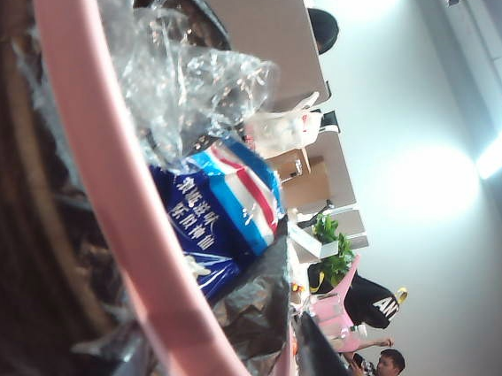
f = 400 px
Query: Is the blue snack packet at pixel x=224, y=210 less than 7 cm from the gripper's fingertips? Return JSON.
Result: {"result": false}
